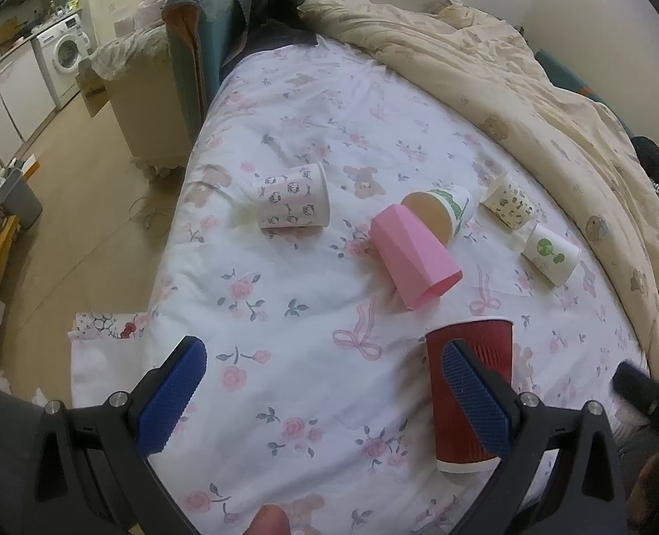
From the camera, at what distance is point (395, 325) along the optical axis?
26.3cm

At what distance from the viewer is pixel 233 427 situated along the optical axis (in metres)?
0.181

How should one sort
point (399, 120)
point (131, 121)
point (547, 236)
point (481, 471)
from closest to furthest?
point (481, 471) < point (547, 236) < point (399, 120) < point (131, 121)

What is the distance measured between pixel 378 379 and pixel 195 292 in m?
0.184

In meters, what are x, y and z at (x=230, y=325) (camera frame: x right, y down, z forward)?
(-0.086, 0.051, 0.229)

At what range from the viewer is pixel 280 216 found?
0.263 m

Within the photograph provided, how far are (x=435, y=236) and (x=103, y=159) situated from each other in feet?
4.748

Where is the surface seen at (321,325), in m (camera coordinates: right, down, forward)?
(-0.007, 0.053, 0.250)

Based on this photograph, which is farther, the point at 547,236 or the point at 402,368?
the point at 547,236

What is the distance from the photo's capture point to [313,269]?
0.277 metres

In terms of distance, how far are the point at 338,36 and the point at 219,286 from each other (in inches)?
33.84

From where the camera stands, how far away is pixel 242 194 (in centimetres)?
29.7

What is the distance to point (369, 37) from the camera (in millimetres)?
571

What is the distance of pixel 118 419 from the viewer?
5.3cm

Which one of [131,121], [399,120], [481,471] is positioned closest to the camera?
[481,471]

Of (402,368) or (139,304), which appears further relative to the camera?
(139,304)

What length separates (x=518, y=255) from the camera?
1.113ft

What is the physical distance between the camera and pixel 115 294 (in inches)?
27.14

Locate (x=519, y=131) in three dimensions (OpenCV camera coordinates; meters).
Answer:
(0.380, -0.266, 0.405)

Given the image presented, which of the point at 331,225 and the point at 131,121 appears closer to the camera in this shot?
the point at 331,225

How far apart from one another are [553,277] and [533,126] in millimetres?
339

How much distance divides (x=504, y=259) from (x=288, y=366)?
31.2cm

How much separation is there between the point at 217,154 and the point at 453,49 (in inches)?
29.70
